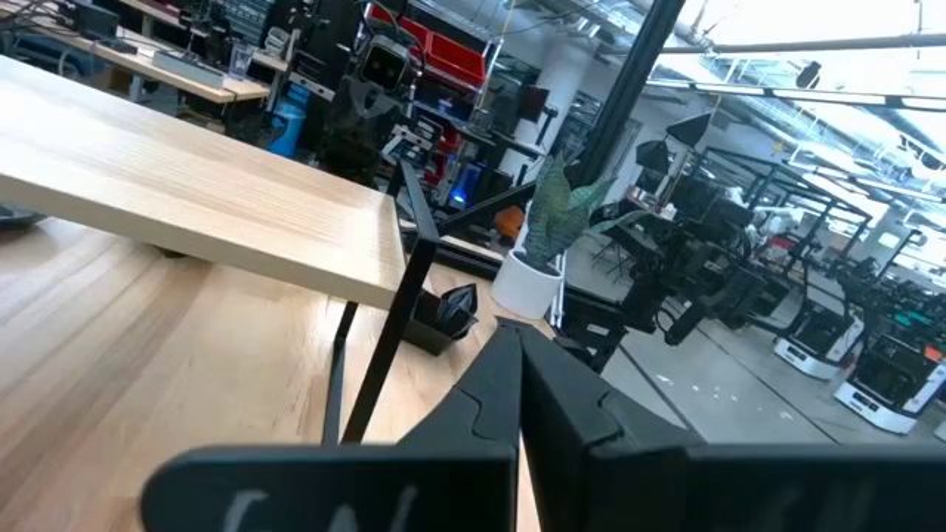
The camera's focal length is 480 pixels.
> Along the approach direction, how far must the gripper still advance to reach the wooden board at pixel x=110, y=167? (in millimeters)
138 mm
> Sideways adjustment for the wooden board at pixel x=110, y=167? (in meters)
left 0.190 m
